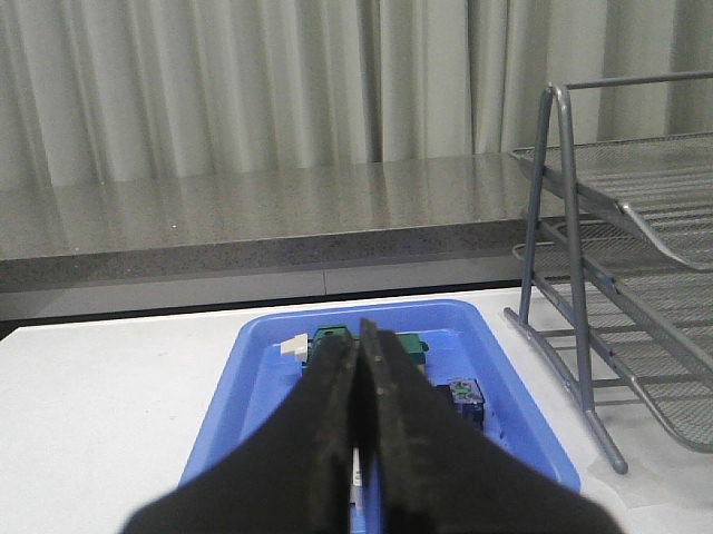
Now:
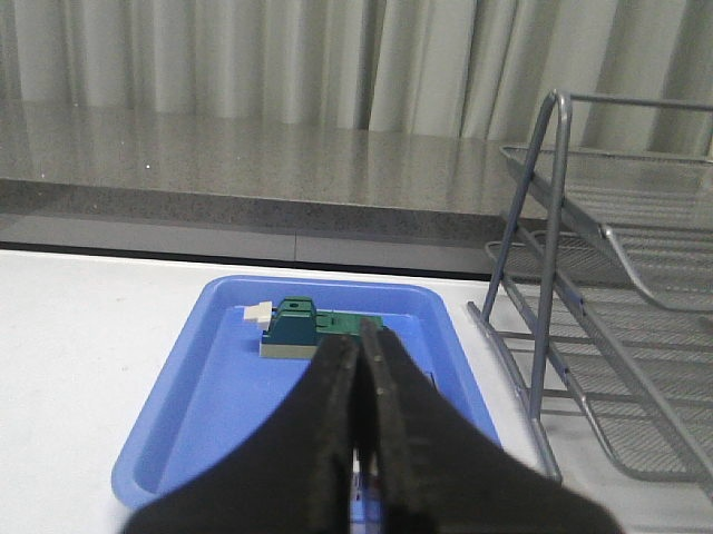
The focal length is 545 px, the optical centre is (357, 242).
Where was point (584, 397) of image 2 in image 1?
[634, 378]
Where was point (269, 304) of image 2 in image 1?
[304, 336]
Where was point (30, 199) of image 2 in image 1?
[68, 272]
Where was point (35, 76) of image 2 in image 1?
[62, 162]
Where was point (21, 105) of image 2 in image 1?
[53, 191]
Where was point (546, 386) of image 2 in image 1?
[595, 376]
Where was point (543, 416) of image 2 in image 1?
[598, 408]
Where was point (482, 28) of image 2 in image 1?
[477, 46]
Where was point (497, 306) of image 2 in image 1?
[535, 308]
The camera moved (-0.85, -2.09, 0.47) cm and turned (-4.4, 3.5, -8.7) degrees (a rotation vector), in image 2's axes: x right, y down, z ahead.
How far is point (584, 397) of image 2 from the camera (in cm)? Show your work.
Match in image 1: (634, 378)
Lens distortion: small
Without the rotation = (634, 378) rotated by (4.4, -3.5, 8.7) degrees = (570, 367)
Shift in y = 367 - 397 = -30 px
Pixels from centre = 367 - 242 = 125 px
Depth = (focal length * move down - pixels from centre * move ahead) / shift = (545 * (-2.09) - 125 * 0.47) / (-30) = (-1139.05 - 58.75) / (-30) = -1197.8 / (-30) = 39.9 cm
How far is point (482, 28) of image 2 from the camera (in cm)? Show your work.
Match in image 1: (477, 46)
Lens distortion: small
Without the rotation = (477, 46) rotated by (4.4, -3.5, 8.7) degrees = (477, 19)
Shift in y = 19 - 28 = -9 px, too small to triangulate
Depth by eye ~ 117.8 cm
